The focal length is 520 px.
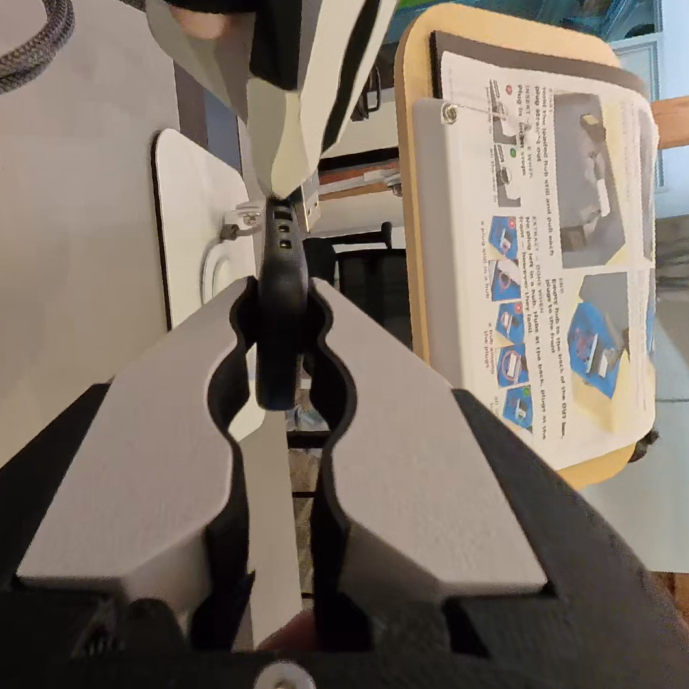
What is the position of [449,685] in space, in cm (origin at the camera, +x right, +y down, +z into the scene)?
(1.0, 3.3, 5.3)

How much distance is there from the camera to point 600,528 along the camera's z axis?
7.5 cm

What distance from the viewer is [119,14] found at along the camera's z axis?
0.29 meters

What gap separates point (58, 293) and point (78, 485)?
0.18m

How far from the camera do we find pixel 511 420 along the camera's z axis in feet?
1.21

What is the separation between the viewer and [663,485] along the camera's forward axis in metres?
4.40

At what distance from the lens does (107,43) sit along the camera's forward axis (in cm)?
27.2

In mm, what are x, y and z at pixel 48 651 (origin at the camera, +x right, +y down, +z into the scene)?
(-32, 33, 53)

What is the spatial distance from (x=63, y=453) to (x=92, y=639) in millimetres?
29

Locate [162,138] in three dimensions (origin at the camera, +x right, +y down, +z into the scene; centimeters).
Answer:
(-11.8, -13.1, 31.9)

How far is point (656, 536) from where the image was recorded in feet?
14.57

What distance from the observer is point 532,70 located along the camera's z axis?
372 mm

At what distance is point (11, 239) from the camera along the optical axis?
0.20 metres

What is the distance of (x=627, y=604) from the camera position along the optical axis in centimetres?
6.7
